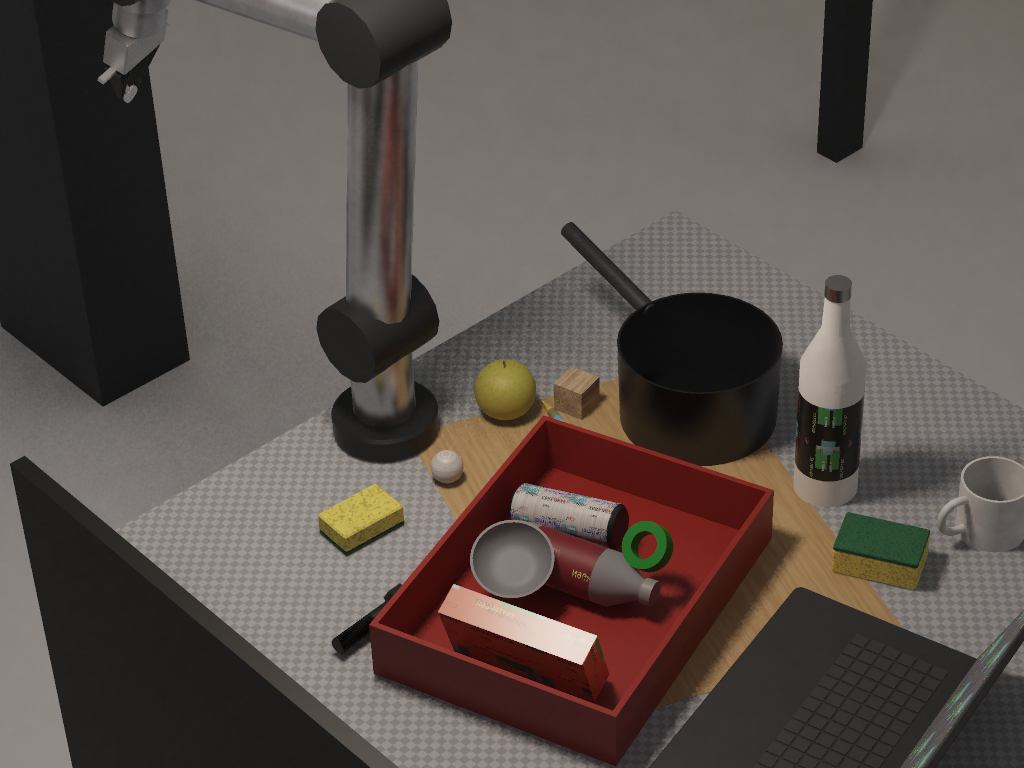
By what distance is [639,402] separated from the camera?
2970 mm

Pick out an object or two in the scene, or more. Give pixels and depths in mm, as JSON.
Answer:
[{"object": "bottle", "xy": [596, 572], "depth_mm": 2764}, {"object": "mug", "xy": [988, 505], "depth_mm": 2815}]

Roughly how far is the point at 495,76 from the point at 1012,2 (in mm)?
1190

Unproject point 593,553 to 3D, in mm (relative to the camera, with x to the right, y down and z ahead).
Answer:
(91, 190, 2777)

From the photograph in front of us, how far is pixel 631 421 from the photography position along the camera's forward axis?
3.007m

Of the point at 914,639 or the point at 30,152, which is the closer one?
the point at 914,639

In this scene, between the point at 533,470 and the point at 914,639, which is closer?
the point at 914,639

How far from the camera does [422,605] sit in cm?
278.2

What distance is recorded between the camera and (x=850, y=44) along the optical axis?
4.920 meters

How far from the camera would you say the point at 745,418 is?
295.9cm

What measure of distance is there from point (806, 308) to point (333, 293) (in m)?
1.723

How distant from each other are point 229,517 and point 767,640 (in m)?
0.663

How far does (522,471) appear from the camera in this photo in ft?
9.612

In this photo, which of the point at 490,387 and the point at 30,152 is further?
the point at 30,152

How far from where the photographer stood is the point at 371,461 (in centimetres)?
301.5

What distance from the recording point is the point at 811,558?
9.373ft

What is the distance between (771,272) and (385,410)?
1.996ft

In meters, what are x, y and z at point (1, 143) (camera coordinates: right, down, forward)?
(-0.896, -0.422, 4.347)
